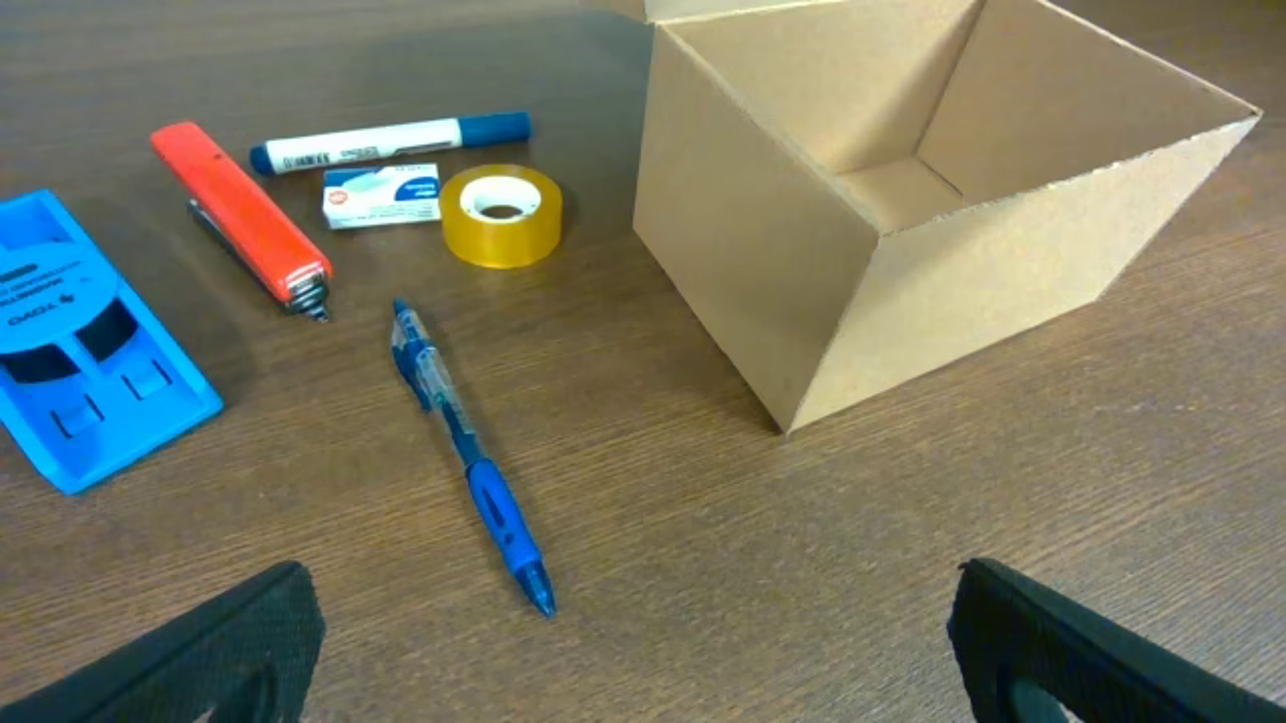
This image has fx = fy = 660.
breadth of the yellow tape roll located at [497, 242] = 53 millimetres
